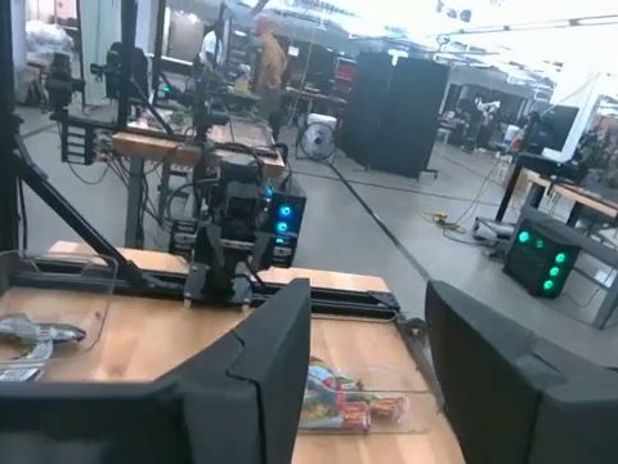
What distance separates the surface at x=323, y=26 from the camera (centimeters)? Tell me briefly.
The surface at x=323, y=26 has a depth from the camera of 517.6cm.

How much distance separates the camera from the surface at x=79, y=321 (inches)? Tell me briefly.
In this image, the depth of the surface at x=79, y=321 is roughly 26.8in.

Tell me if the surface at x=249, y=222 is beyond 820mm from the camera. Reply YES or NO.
NO

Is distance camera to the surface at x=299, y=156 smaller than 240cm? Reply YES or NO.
NO

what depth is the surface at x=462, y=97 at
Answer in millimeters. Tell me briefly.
The surface at x=462, y=97 has a depth from the camera of 5519mm.

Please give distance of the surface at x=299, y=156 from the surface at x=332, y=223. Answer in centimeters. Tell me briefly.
As the crow flies, the surface at x=299, y=156 to the surface at x=332, y=223 is 192.4cm.

